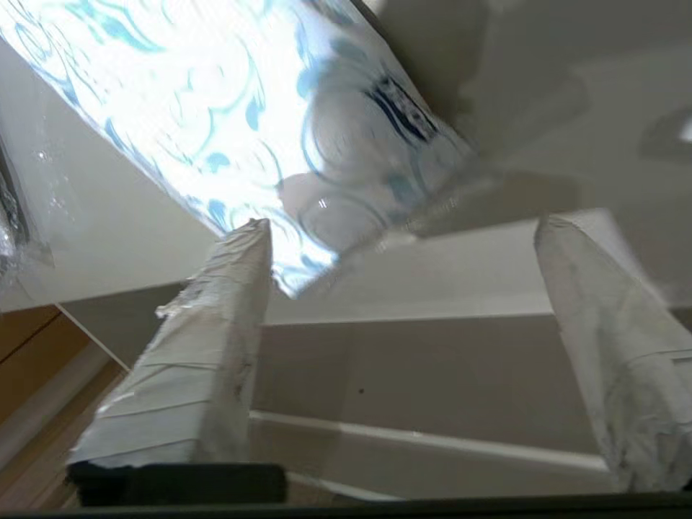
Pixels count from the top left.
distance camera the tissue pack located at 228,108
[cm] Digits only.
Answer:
14.1
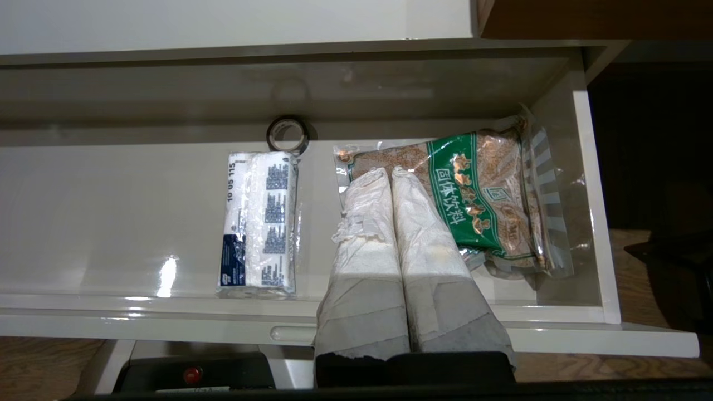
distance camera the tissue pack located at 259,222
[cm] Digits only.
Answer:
46.7
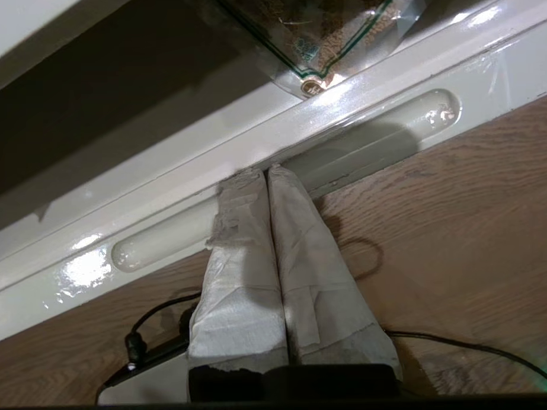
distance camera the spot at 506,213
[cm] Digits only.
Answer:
65.9
